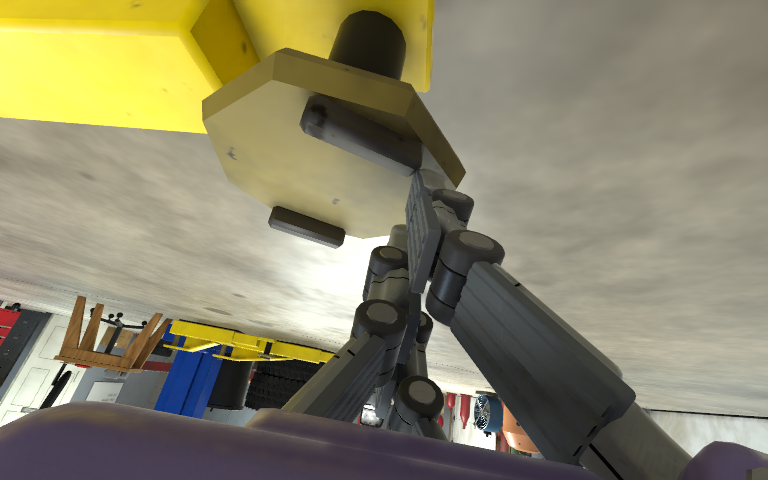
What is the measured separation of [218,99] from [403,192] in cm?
9.4

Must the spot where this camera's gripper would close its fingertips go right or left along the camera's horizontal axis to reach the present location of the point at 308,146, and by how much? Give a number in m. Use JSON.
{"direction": "left", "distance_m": 0.045}

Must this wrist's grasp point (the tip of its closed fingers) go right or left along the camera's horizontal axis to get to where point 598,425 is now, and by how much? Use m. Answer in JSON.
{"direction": "right", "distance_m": 0.021}

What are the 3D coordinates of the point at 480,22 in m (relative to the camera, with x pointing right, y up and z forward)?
(0.079, 0.177, 0.272)

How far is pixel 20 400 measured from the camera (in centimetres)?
594.8

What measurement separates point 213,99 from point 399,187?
0.307 feet

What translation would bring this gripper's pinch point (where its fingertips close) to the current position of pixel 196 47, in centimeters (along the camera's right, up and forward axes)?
(-11.9, 12.1, 4.7)

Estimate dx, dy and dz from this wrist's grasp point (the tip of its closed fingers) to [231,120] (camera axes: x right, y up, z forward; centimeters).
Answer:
(-7.7, 6.2, 0.1)

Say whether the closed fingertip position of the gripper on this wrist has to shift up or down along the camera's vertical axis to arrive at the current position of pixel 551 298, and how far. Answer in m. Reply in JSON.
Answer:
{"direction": "down", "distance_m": 0.137}

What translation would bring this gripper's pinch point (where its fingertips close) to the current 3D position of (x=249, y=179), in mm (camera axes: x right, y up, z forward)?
(-86, 43, 44)

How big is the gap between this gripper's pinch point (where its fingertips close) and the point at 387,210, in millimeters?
56

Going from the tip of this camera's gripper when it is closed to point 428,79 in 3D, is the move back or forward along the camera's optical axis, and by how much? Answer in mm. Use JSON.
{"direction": "forward", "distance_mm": 101}

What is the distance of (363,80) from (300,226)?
0.366 feet

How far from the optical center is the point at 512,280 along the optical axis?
0.070 metres

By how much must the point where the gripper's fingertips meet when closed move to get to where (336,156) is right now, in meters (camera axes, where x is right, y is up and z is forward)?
(-0.032, 0.048, 0.011)

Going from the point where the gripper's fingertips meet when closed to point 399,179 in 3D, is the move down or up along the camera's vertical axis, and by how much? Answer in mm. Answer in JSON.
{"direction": "up", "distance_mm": 39}

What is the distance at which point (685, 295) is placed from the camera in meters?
0.677

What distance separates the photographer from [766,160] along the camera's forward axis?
345 millimetres

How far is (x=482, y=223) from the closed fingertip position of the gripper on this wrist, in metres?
0.444

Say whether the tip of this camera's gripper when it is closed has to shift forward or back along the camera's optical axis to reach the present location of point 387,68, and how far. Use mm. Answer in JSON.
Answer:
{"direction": "forward", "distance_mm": 49}
